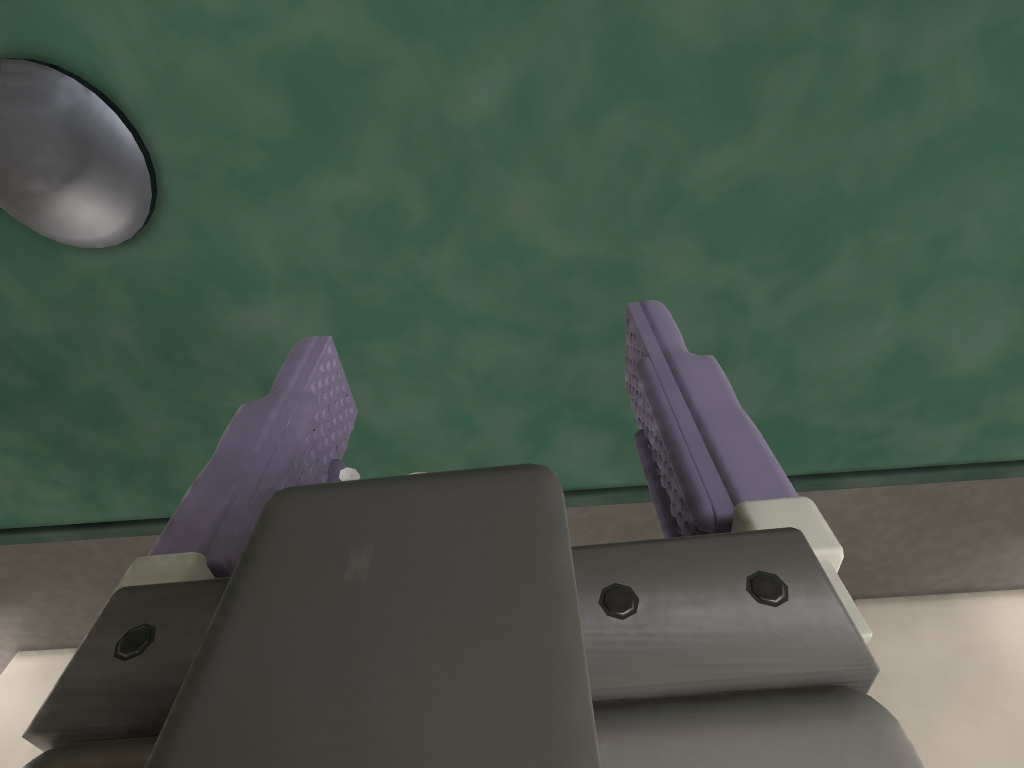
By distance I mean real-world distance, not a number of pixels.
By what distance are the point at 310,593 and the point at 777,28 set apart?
332 millimetres

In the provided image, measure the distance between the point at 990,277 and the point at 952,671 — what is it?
6.380 ft

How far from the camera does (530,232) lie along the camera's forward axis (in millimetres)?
326

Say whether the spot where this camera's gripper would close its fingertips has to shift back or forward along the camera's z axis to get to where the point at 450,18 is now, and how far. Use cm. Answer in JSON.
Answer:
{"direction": "forward", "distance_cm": 10.7}

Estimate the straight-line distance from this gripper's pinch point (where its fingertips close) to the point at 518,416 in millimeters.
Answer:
251

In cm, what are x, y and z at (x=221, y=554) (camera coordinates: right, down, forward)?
(-4.9, 2.9, 9.2)

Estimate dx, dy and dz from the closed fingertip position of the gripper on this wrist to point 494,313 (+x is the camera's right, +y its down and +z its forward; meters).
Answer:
(-0.003, -0.039, 0.199)

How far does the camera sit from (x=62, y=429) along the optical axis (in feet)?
1.325

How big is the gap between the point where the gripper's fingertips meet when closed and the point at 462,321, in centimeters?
20.6

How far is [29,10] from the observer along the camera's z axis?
0.259m

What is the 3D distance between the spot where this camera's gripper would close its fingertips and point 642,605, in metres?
0.101

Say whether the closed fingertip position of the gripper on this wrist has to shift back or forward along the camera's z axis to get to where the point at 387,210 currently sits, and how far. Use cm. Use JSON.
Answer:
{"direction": "forward", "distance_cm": 15.9}

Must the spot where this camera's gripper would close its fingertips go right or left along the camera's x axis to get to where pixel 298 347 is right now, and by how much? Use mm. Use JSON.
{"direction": "left", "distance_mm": 49}

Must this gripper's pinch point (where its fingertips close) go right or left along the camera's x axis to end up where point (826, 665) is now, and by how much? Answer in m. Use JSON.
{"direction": "right", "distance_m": 0.041}

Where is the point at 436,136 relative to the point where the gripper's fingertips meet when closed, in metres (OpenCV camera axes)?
(-0.033, -0.127, 0.137)

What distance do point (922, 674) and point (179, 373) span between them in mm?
2178

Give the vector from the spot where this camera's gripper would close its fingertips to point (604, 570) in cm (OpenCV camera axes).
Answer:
(2.0, 3.1, -8.8)

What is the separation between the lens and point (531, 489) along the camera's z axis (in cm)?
5.3

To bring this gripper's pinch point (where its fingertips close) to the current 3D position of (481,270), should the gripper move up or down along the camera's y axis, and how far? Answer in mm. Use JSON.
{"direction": "up", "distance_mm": 64}

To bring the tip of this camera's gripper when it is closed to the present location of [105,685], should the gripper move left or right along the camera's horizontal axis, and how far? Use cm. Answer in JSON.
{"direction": "left", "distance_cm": 4.0}
